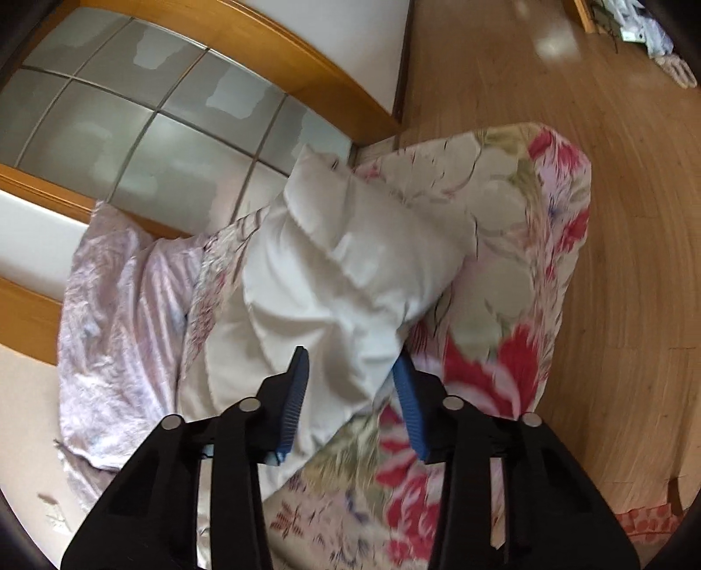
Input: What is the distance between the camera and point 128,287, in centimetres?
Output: 36.1 cm or so.
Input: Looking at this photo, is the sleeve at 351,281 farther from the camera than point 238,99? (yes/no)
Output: no
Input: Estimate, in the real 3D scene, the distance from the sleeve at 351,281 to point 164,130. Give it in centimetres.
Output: It comes to 107.1 cm.
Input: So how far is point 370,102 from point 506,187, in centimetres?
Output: I get 112.8 cm.
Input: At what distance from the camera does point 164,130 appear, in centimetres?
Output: That's 69.7 cm.
